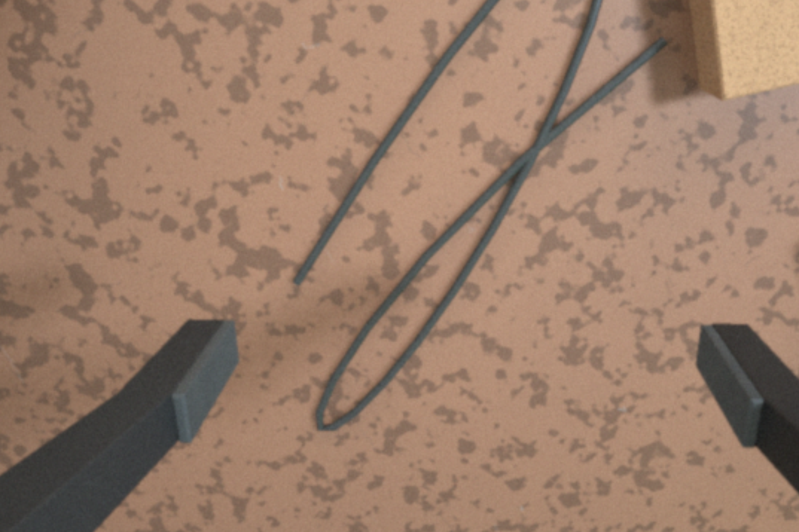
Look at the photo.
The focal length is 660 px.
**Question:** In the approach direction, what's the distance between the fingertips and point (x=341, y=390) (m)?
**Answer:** 0.101 m

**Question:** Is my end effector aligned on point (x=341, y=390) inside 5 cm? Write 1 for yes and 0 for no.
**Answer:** 0

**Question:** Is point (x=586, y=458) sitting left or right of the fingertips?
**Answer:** right

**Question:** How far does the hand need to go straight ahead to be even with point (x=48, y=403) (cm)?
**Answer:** 10.2 cm

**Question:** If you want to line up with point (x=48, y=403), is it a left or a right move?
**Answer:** left

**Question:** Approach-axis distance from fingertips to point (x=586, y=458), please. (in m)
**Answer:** 0.101 m

